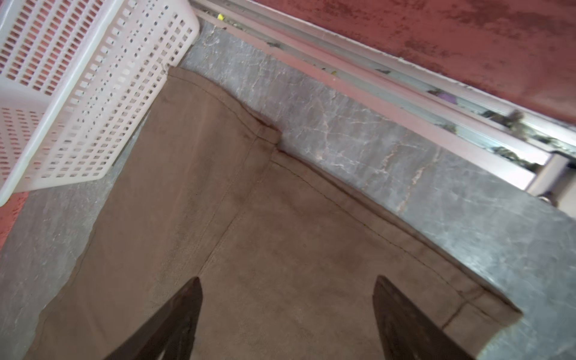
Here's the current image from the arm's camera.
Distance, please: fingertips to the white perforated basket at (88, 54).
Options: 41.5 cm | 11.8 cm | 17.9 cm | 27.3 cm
27.3 cm
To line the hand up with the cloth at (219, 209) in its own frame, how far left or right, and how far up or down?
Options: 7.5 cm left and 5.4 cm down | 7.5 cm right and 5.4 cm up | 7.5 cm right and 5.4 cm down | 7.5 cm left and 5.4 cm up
7.5 cm left and 5.4 cm down
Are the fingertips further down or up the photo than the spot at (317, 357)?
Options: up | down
up
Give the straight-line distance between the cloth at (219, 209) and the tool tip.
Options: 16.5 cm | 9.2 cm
16.5 cm
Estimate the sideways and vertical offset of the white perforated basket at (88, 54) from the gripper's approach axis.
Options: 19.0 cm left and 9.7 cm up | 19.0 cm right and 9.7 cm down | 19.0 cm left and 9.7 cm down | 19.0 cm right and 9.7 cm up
19.0 cm left and 9.7 cm up
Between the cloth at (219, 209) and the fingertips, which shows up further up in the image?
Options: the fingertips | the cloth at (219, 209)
the cloth at (219, 209)
